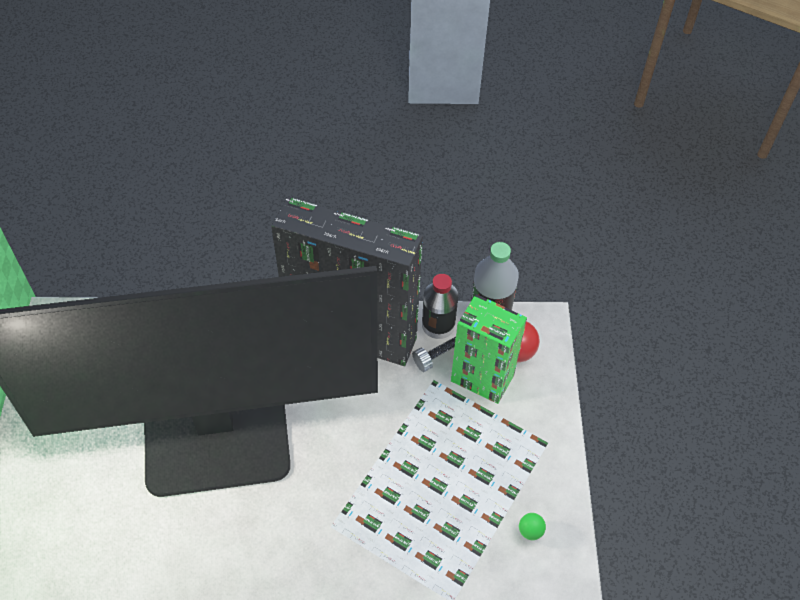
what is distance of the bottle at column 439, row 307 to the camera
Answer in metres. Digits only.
1.57
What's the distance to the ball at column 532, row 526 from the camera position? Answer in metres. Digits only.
1.42
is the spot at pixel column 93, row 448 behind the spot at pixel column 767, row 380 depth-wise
no
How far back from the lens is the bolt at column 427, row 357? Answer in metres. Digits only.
1.58
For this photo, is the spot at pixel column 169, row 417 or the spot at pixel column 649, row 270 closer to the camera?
spot at pixel column 169, row 417
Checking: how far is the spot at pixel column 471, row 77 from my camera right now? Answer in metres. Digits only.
2.79
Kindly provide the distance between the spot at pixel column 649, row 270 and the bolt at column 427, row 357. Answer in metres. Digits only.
1.16
